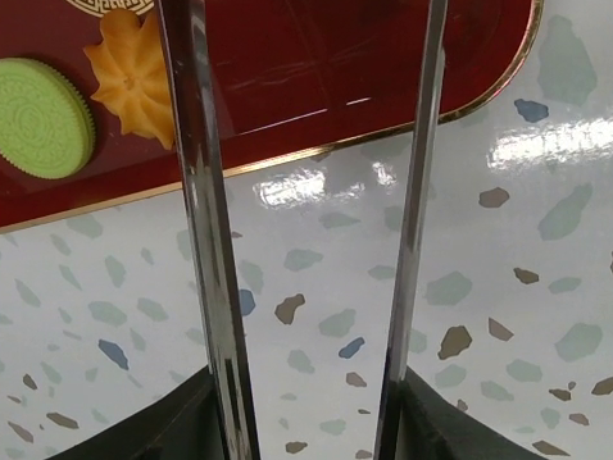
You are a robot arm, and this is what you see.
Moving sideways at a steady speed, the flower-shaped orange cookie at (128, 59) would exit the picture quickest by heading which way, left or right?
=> Left.
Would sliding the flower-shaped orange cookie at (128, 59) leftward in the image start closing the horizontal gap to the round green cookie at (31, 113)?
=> Yes.
